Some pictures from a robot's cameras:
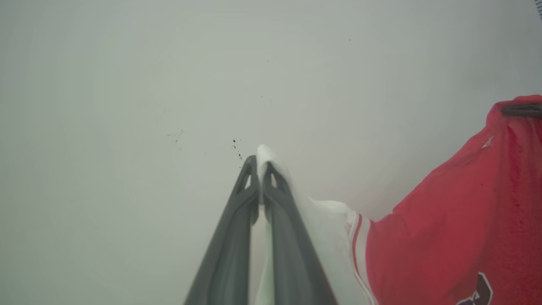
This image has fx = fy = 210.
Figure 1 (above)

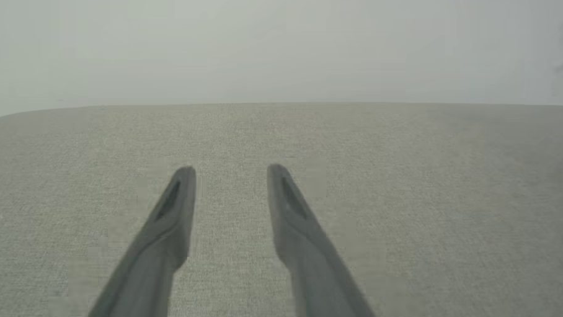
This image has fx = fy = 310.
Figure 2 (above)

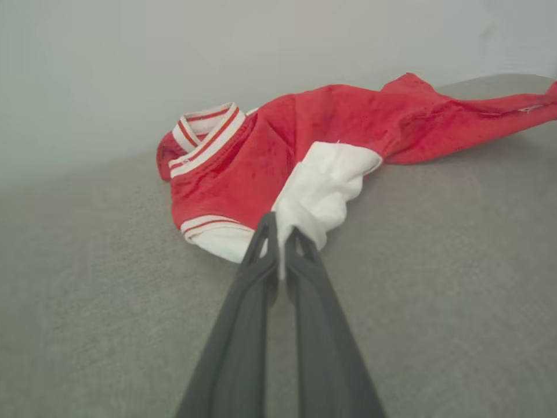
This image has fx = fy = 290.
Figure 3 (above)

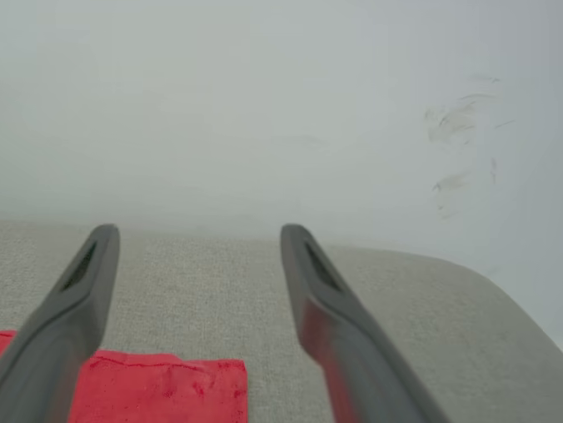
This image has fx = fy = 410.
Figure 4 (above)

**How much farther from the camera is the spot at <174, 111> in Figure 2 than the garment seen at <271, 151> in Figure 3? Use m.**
0.195

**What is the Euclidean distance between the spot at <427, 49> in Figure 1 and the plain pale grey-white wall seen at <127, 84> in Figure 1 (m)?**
0.545

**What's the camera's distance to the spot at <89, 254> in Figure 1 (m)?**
0.321

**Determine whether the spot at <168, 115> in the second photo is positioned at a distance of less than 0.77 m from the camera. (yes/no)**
yes

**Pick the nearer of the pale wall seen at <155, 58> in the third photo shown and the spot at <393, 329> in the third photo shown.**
spot at <393, 329> in the third photo shown

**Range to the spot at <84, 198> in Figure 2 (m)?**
0.259

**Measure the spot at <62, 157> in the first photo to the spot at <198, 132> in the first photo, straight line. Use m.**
0.223

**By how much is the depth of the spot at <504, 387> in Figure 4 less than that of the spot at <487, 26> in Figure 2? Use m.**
0.317

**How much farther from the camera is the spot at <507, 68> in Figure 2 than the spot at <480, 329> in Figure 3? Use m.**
0.538

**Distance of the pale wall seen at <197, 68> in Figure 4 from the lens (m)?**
0.522

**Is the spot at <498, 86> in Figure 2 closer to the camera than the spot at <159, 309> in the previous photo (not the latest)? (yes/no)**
no

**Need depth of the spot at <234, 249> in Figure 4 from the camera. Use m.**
0.435

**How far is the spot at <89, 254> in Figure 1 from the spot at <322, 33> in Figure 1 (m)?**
0.548

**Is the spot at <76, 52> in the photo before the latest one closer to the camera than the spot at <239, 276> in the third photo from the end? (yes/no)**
no

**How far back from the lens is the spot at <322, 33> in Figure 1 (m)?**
0.371

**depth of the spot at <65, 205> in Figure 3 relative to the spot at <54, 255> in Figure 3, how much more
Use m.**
0.045

